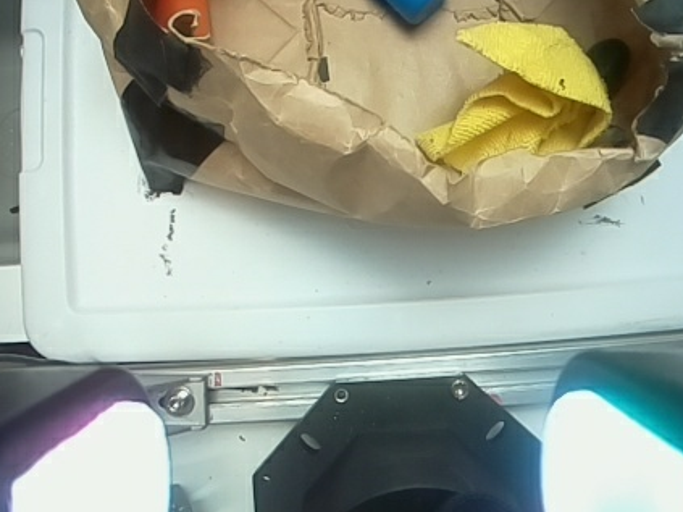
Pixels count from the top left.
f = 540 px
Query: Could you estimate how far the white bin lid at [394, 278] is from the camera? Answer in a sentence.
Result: The camera sees the white bin lid at [394, 278] at a depth of 30.9 cm.
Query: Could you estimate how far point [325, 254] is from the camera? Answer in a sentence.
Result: The camera sees point [325, 254] at a depth of 30.8 cm.
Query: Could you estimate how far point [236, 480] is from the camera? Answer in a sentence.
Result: The camera sees point [236, 480] at a depth of 31.3 cm.
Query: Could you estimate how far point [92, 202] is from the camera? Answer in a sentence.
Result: The camera sees point [92, 202] at a depth of 30.8 cm.
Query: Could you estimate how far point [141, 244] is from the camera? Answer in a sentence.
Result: The camera sees point [141, 244] at a depth of 30.8 cm.
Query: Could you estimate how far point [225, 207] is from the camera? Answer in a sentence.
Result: The camera sees point [225, 207] at a depth of 30.8 cm.
